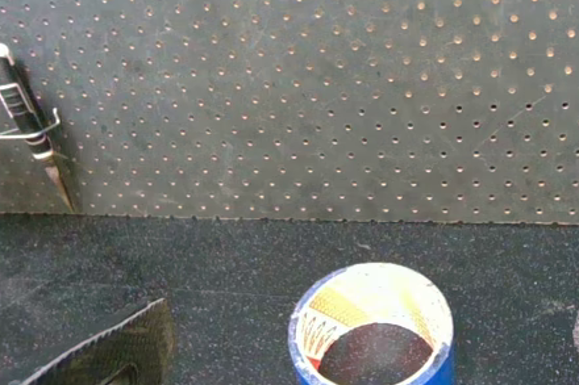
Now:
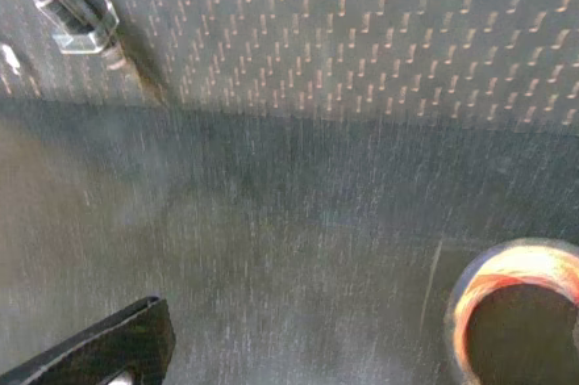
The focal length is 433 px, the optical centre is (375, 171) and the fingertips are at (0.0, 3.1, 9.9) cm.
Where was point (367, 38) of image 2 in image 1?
[261, 148]
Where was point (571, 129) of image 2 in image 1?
[420, 217]
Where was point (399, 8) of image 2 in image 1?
[284, 125]
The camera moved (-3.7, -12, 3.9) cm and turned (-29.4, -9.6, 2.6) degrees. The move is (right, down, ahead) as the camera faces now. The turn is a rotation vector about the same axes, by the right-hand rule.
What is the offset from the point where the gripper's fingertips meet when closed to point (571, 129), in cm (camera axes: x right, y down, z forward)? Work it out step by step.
Same point in image 1: (420, 217)
Lens distortion: small
Corrected for the turn = (420, 217) rotated by (29.4, 9.6, -2.6) degrees = (501, -23)
Shift in y = -23 - 129 = -152 px
Pixels from centre = -23 - 171 = -194 px
Depth = (focal length × move down - pixels from centre × move ahead) / shift = (433 × (-12) - (-194) × 3.9) / (-152) = (-5196 - (-756.6)) / (-152) = -4439.4 / (-152) = 29.2 cm
Right of the camera = (x - centre x) × depth / focal length = (571 - 375) × 29.2 / 433 = 13.2 cm
Down from the camera = (y - centre y) × depth / focal length = (129 - 171) × 29.2 / 433 = -2.8 cm
Offset = (right, down, depth) - fingertips = (13.2, -2.8, 29.2) - (0.0, 3.1, 9.9) = (13.2, -5.9, 19.3) cm
Between the fingers? no
